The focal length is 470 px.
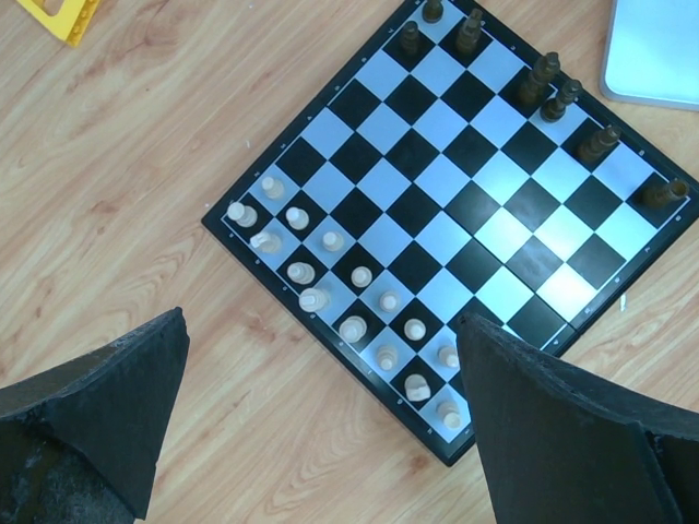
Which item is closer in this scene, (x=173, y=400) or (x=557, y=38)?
(x=173, y=400)

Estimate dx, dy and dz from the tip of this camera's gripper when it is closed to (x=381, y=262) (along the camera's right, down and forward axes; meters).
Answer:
(0.034, -0.018, 0.227)

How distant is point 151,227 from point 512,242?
0.305 m

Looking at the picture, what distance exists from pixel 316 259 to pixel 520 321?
164mm

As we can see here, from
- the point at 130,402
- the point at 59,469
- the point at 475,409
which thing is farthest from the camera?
the point at 475,409

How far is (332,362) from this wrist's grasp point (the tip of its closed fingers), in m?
0.251

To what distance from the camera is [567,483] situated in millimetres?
84

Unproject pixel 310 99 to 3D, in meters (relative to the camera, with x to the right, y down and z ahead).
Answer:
(-0.034, -0.140, 0.408)

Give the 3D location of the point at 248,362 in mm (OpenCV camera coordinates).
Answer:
(-86, 86, 397)

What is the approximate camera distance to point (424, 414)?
366 millimetres

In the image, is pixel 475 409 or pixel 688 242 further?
pixel 688 242

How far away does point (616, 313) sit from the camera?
375mm

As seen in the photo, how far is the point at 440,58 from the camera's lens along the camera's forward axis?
0.384 m

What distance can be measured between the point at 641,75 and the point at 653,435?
0.407 meters

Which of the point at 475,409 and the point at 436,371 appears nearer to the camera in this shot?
the point at 475,409

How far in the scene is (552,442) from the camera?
0.294ft

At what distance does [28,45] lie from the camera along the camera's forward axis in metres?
0.436

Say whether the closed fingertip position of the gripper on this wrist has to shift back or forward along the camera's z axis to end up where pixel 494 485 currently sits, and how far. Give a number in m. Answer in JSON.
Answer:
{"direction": "back", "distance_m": 0.030}

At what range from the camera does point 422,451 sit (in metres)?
0.380

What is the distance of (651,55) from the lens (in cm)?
38.3

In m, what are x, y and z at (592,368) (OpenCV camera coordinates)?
(0.188, 0.083, 0.373)

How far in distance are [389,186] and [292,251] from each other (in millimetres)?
94

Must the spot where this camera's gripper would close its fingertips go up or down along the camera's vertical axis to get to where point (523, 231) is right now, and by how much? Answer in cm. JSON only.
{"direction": "up", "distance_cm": 4.2}

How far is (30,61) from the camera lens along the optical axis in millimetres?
434

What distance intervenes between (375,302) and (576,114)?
213mm

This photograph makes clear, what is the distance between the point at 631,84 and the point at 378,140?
0.669 feet

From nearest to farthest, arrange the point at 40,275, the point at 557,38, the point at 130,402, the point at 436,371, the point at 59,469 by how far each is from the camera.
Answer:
the point at 59,469 → the point at 130,402 → the point at 436,371 → the point at 557,38 → the point at 40,275
